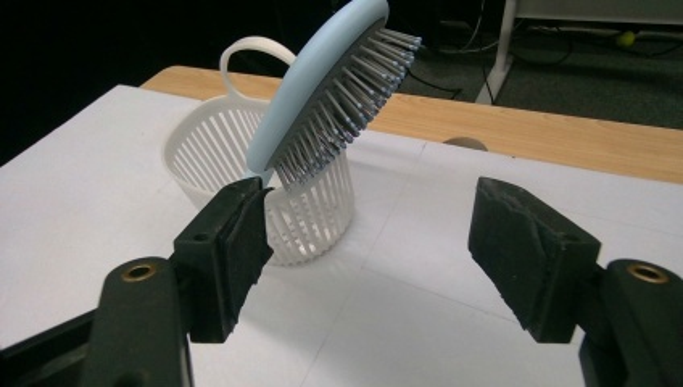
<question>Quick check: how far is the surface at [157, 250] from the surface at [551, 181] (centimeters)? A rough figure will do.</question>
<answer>Around 35 cm.</answer>
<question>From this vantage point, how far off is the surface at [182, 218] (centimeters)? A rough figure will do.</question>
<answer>34 cm.</answer>
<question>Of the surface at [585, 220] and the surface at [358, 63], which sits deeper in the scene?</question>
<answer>Looks like the surface at [585, 220].</answer>
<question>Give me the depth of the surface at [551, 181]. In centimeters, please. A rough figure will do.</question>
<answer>Depth: 29 cm.</answer>
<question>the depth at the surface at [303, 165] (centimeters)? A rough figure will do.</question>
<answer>Roughly 19 cm.</answer>
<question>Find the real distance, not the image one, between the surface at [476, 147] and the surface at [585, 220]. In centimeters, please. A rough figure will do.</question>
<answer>Straight line: 13 cm.</answer>
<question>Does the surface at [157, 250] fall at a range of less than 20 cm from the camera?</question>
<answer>no</answer>
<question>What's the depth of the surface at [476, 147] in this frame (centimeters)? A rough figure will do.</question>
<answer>Roughly 36 cm.</answer>
